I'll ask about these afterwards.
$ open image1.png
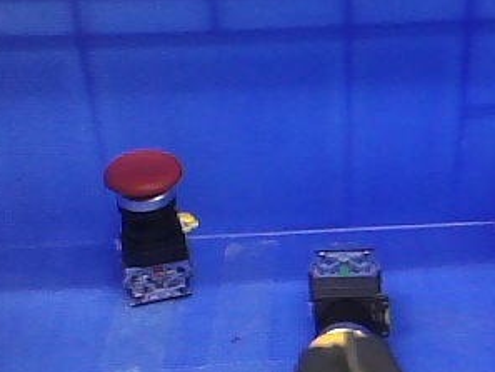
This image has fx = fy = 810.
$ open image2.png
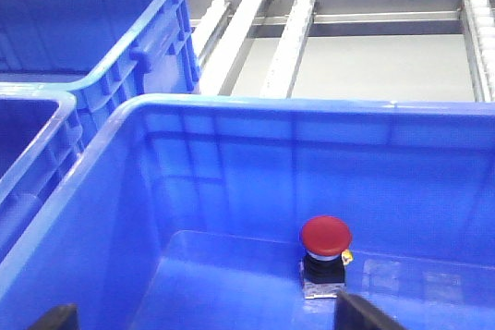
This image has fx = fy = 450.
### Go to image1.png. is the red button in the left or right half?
Left.

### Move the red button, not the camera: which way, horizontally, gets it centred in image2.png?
Left.

